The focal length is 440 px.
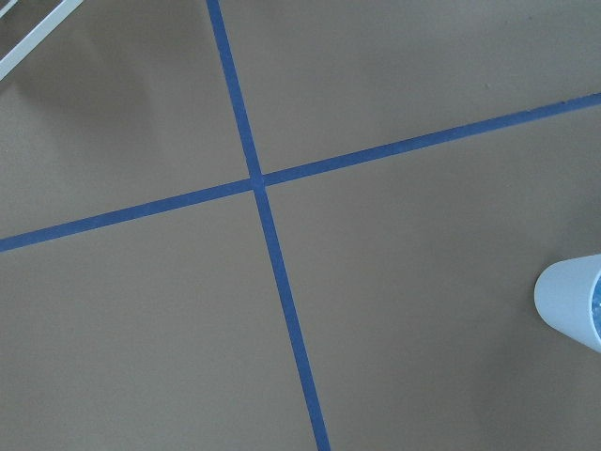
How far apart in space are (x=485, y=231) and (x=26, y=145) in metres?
0.378

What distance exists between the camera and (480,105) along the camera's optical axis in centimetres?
36.3

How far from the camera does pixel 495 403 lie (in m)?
0.351

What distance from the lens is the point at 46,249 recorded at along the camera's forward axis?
0.347m

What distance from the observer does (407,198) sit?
357mm

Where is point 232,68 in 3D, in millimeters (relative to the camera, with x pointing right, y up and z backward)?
(-56, 131, -358)

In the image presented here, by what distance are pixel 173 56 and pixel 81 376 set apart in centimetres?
26.6

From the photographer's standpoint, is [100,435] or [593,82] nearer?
[100,435]

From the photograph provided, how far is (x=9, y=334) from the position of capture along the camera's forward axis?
34.2 cm

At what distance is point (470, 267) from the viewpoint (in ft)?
1.167

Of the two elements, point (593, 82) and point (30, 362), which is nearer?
point (30, 362)

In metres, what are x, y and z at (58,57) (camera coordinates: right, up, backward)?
(-0.197, 0.139, -0.354)

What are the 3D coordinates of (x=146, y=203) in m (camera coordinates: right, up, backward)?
(-0.124, 0.020, -0.351)

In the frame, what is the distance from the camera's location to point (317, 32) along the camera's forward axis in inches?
14.25

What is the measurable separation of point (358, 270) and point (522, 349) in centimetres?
14.8

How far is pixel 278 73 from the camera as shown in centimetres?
35.9

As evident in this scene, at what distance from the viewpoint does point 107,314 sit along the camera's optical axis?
0.345 metres

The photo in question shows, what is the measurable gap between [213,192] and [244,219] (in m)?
0.033

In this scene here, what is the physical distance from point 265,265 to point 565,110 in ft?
0.925

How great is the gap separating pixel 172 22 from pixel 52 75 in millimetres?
107
